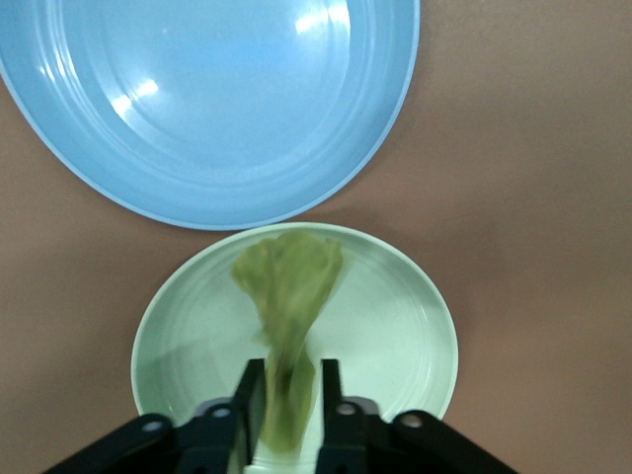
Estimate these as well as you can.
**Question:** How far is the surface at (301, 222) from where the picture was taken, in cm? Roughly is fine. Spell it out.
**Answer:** twenty-one centimetres

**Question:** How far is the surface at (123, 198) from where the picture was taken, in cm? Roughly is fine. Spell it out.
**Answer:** twenty centimetres

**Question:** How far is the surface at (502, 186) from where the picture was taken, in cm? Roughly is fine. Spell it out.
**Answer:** twenty-four centimetres

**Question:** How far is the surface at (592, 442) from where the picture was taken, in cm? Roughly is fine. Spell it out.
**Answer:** twenty-nine centimetres

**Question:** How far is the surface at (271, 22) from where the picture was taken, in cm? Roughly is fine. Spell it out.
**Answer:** twenty centimetres

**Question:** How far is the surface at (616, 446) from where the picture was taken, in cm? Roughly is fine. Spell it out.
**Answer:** thirty centimetres

